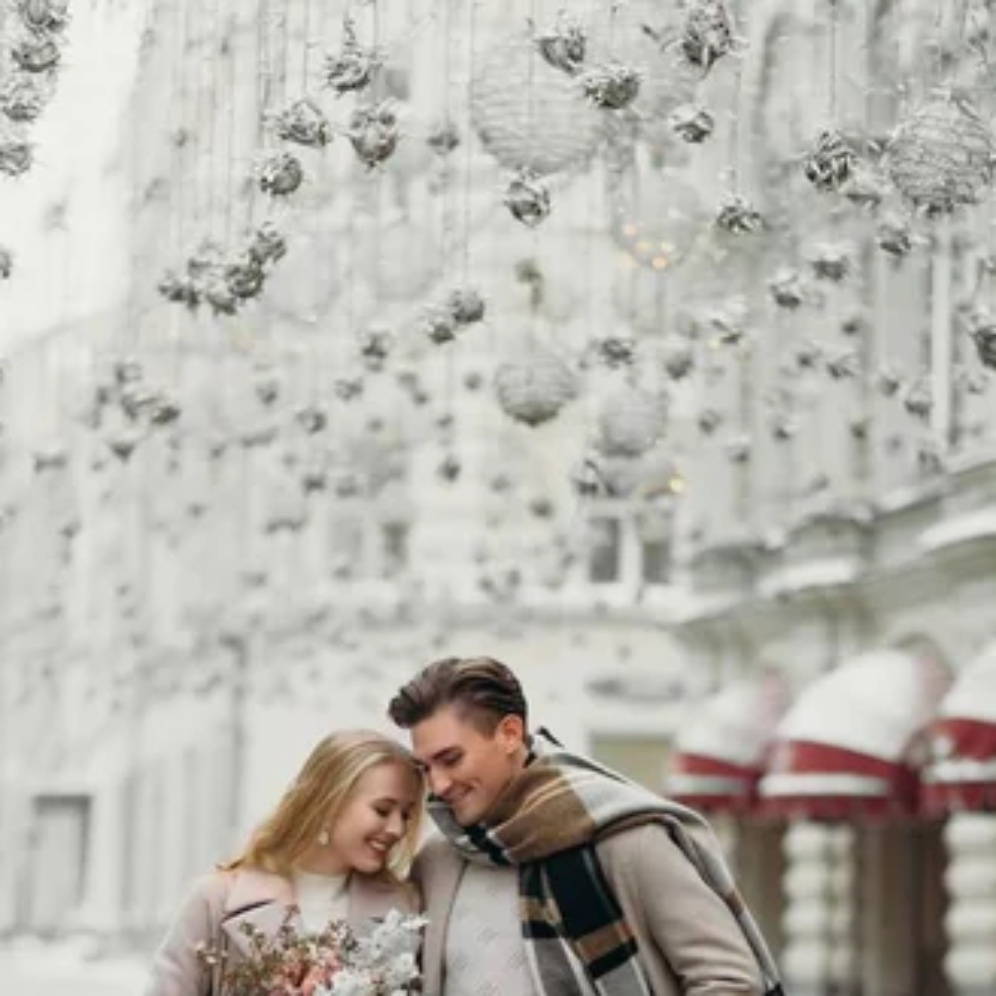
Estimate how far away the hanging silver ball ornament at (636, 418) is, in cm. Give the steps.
Endpoints: (628, 386), (628, 459)
Actual span ≈ 26.4 cm
Apparent span = 459 − 386 = 73 px
Focal length ≈ 4520 px
Depth = focal length × actual span ÷ apparent span = 4520 × 26.4 ÷ 73 = 1634.6 cm
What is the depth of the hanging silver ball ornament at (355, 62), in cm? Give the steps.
Endpoints: (349, 18), (349, 95)
Actual span ≈ 18.2 cm
Apparent span = 95 − 18 = 77 px
Depth = focal length × actual span ÷ apparent span = 4520 × 18.2 ÷ 77 = 1068.4 cm
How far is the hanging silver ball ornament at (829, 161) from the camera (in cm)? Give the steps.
Endpoints: (828, 130), (828, 192)
Actual span ≈ 15.5 cm
Apparent span = 192 − 130 = 62 px
Depth = focal length × actual span ÷ apparent span = 4520 × 15.5 ÷ 62 = 1130.0 cm
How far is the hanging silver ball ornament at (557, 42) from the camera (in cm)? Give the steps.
Endpoints: (562, 15), (562, 73)
Actual span ≈ 13.5 cm
Apparent span = 73 − 15 = 58 px
Depth = focal length × actual span ÷ apparent span = 4520 × 13.5 ÷ 58 = 1052.1 cm
